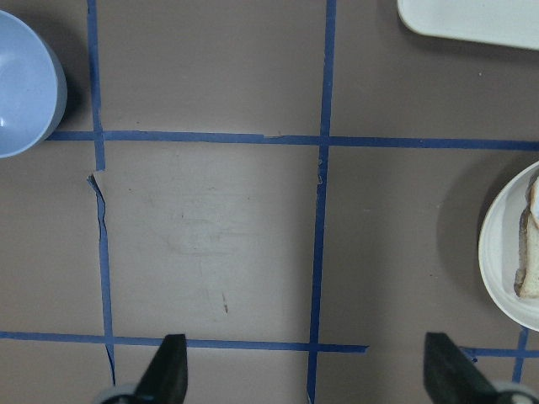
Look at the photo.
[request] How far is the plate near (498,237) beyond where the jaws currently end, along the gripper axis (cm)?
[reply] 26
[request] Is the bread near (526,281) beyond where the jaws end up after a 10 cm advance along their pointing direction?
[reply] Yes
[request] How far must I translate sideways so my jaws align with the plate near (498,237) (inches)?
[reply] right: 9
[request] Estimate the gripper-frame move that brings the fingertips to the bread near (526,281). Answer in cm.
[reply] right: 26, down: 5, forward: 25
